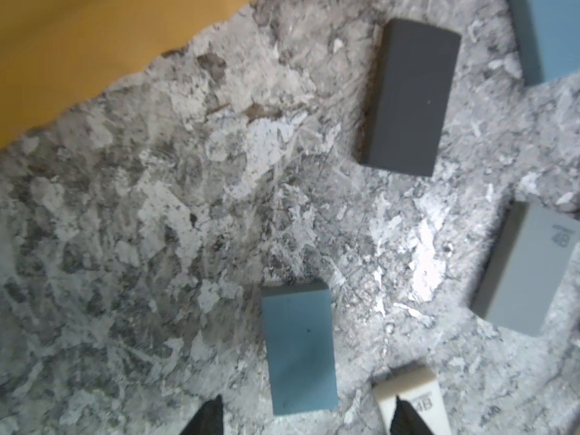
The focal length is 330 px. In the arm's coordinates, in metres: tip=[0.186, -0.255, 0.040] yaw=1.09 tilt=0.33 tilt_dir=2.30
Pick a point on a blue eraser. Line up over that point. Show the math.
Blue eraser: at (298, 347)
Going straight down, the gripper lands at: (293, 368)
Offset right in the picture ≈ 0.002 m
Offset up in the picture ≈ 0.008 m
Picture right, in the arm's axes = (cos(yaw), sin(yaw)) = (cos(1.09), sin(1.09)) = (0.462, 0.887)
Picture up, in the arm's axes = (-sin(yaw), cos(yaw)) = (-0.887, 0.462)
Move = offset right × picture right + offset up × picture up = 0.002 × (0.462, 0.887) + 0.008 × (-0.887, 0.462) = (-0.006, 0.005) m
Target = tip + move = (0.186, -0.255) + (-0.006, 0.005) = (0.180, -0.250) m
Distance to move = √((-0.006)² + 0.005²) = 0.008 m
Lined up already (within 0.02 m)? 0.008 < 0.02, so yes
